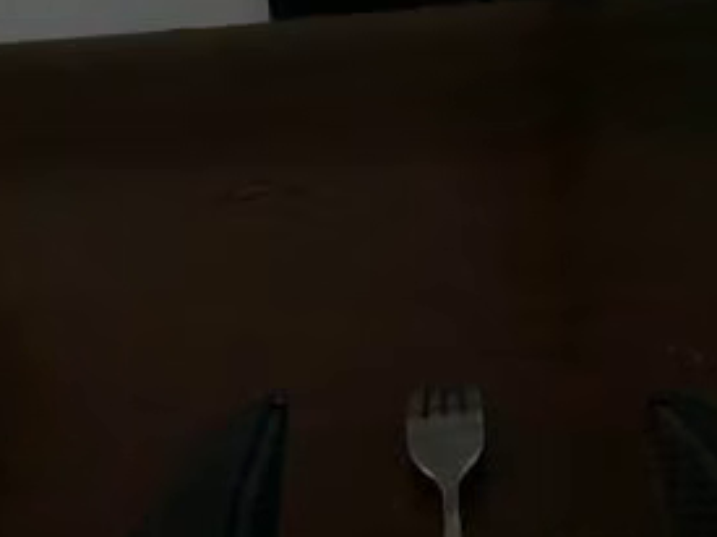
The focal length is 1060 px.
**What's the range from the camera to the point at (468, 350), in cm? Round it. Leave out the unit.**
36

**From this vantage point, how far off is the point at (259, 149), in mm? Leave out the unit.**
530

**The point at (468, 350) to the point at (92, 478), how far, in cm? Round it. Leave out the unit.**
13

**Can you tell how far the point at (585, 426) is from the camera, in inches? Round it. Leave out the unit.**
13

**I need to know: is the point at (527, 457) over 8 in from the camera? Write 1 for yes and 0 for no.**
1

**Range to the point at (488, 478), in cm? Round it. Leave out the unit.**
31

